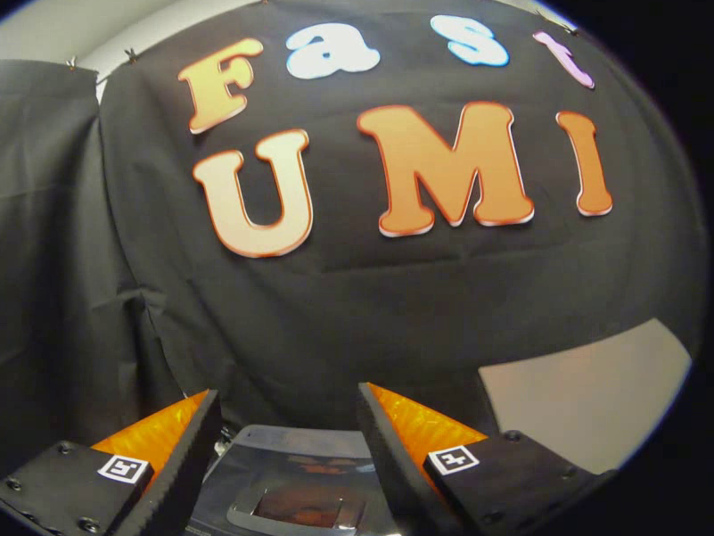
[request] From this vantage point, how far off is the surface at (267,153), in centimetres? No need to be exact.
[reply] approximately 62 cm
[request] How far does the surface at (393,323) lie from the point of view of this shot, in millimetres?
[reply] approximately 681 mm
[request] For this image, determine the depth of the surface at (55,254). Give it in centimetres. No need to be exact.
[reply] approximately 46 cm
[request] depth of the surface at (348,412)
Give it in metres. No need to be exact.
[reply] approximately 0.75 m
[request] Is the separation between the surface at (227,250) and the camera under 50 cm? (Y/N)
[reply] N
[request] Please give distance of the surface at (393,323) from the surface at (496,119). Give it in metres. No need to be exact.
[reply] approximately 0.63 m
